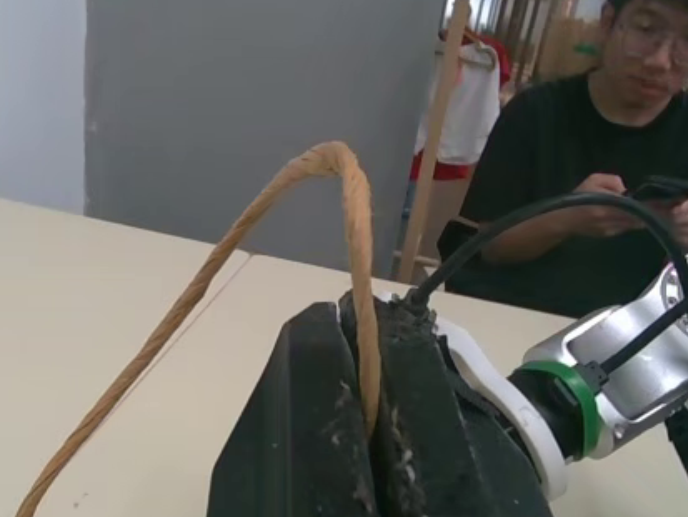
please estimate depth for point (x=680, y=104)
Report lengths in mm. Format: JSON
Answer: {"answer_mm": 979}
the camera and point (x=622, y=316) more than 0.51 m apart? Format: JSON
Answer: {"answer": false}
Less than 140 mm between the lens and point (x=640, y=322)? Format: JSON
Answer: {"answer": false}
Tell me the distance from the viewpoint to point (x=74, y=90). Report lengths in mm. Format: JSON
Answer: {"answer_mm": 928}
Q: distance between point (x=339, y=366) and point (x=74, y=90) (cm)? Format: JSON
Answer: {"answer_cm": 97.5}
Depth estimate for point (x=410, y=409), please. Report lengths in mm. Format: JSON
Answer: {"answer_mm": 66}
